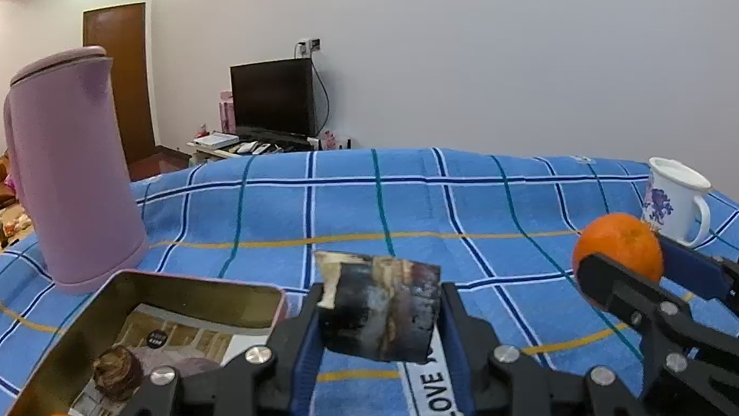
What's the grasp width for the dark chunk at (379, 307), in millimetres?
39 mm
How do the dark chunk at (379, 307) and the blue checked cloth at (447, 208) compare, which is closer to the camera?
the dark chunk
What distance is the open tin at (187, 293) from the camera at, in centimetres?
20.2 cm
